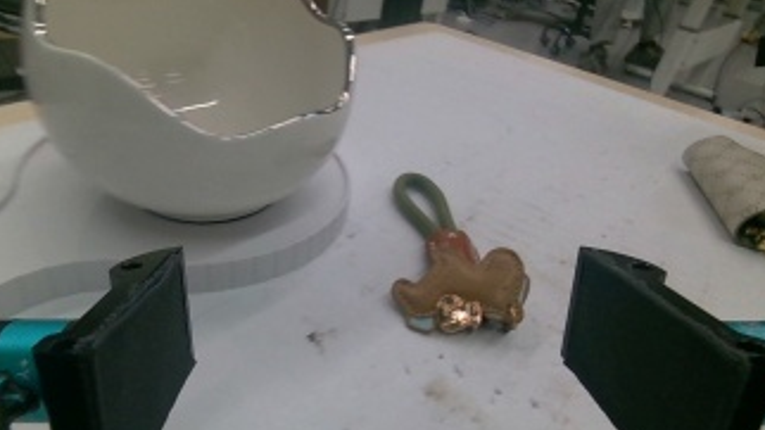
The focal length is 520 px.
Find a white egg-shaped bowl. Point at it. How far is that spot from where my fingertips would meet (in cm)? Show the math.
Where the fingertips would meet: at (376, 307), depth ≈ 11.4 cm
White egg-shaped bowl: at (191, 79), depth ≈ 27.8 cm
Forward = object depth - fingertip depth = 27.8 - 11.4 = 16.4 cm
Right of the fingertips ≈ -8.6 cm
Down from the fingertips ≈ -11.2 cm
Total distance = √(forward² + right² + down²) = √(16.4² + (-8.6)² + (-11.2)²) = 21.6 cm
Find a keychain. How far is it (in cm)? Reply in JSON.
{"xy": [471, 291], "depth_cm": 22.0}
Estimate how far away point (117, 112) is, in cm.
17.6
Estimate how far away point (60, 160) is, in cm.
26.4
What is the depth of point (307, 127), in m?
0.20
